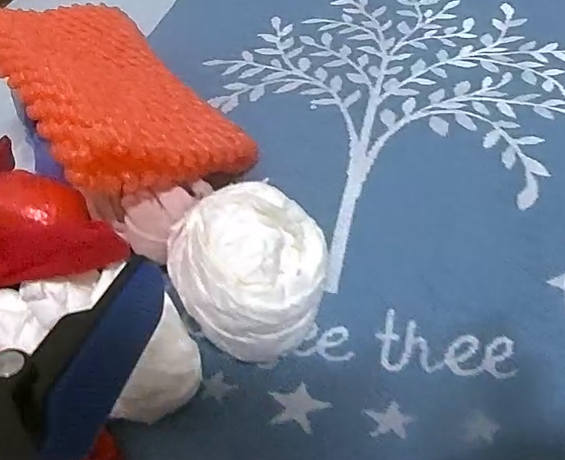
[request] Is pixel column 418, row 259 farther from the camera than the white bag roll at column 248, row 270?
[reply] Yes.
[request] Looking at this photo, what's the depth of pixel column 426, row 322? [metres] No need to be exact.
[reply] Around 0.16 m.
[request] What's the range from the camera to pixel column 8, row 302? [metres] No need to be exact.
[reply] Around 0.16 m.
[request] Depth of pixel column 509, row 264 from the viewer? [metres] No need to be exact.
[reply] Around 0.16 m.
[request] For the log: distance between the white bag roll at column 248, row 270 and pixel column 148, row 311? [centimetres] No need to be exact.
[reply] Around 4 cm.
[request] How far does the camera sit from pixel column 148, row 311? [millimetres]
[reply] Around 117 mm.
